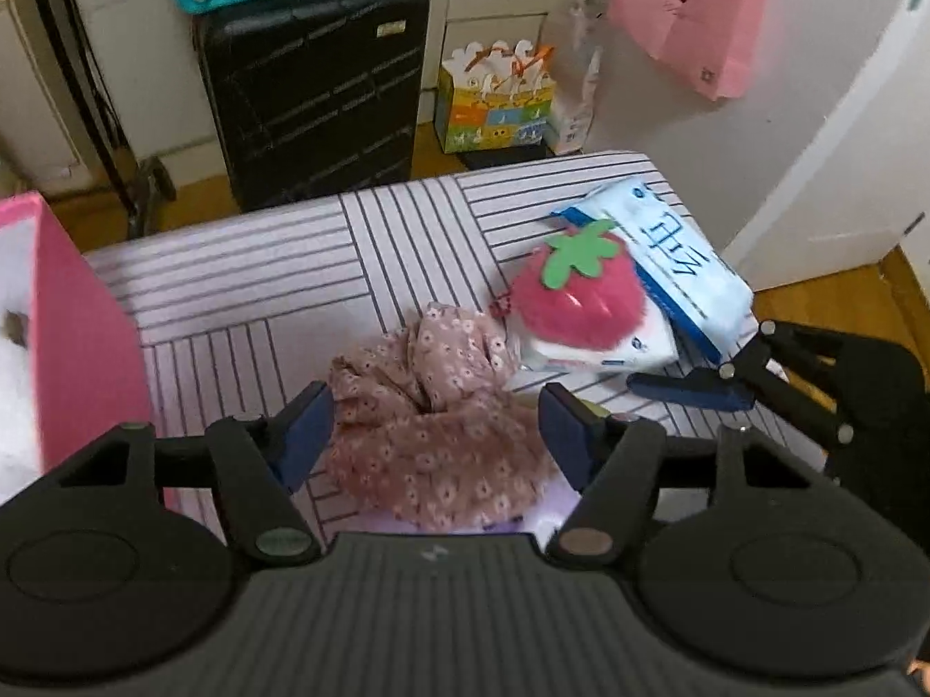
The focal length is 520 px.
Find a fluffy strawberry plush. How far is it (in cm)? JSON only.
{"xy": [577, 293], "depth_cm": 20.6}
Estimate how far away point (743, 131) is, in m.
0.719
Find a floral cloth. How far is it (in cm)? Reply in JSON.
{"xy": [431, 443], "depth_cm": 17.3}
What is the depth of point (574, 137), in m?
1.177
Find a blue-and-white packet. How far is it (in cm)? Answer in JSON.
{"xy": [680, 268], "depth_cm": 25.6}
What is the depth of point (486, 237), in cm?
28.3
